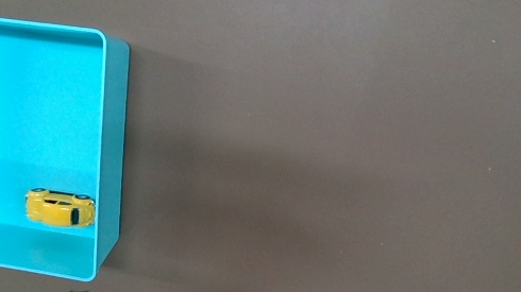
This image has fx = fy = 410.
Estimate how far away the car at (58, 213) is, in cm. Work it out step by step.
Actual span ≈ 4.7 cm
Endpoints: (57, 226), (62, 194)
Span in the image = sqrt((62 - 57)^2 + (226 - 194)^2) = 32 px
Distance = focal length * actual span / span in the image = 410 * 4.7 / 32 = 60.2 cm
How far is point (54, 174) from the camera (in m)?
0.619
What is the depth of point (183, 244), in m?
0.626
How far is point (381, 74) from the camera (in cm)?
54.8
